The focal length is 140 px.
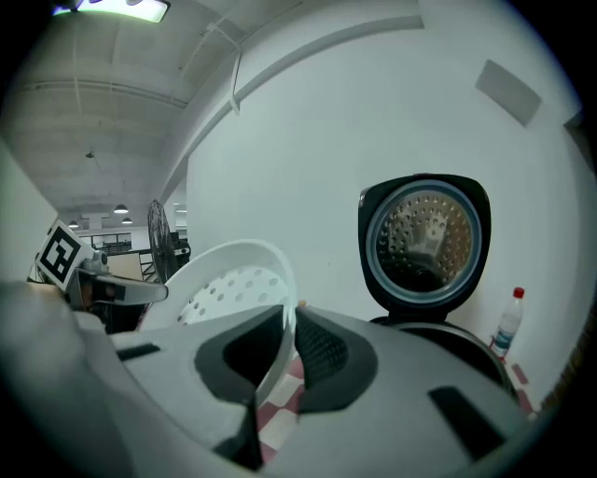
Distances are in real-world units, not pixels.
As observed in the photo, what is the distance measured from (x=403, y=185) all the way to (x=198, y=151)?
5.531ft

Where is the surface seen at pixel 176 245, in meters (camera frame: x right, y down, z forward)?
(-0.850, 0.045, 0.867)

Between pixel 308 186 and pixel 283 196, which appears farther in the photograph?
pixel 283 196

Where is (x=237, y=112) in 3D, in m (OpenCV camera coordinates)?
(-0.385, -0.890, 0.755)

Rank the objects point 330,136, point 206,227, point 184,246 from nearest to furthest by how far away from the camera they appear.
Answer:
1. point 330,136
2. point 184,246
3. point 206,227

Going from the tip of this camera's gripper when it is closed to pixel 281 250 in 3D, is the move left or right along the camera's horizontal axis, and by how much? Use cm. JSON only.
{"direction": "left", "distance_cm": 4.2}

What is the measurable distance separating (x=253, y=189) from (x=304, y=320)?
0.705 meters

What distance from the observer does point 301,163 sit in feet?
1.721

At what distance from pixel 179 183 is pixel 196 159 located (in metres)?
1.281

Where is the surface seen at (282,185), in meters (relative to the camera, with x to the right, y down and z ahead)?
(-0.044, -0.232, 0.586)

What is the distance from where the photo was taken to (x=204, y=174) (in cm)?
103.0

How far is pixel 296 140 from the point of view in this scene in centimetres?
52.8

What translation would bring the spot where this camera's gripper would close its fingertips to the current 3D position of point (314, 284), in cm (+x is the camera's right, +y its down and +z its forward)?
(9.5, 12.5, 42.6)

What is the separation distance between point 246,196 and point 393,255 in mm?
703

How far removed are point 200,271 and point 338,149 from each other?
21.14 inches

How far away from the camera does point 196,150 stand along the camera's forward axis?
3.868ft

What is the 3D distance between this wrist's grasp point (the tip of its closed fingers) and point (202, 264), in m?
0.146

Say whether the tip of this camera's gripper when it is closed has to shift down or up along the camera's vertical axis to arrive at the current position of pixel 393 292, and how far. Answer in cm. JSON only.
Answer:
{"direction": "down", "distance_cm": 5.5}

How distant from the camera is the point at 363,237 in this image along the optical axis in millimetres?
249

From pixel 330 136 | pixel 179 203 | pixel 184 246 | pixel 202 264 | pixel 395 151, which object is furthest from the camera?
pixel 179 203

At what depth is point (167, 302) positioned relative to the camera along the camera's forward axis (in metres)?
0.155

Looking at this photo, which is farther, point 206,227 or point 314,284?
point 206,227

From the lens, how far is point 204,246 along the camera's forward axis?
107.4 centimetres

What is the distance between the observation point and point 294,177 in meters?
0.550

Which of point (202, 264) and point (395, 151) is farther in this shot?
point (395, 151)

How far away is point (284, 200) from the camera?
1.928ft

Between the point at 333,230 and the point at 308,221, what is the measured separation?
10.4cm
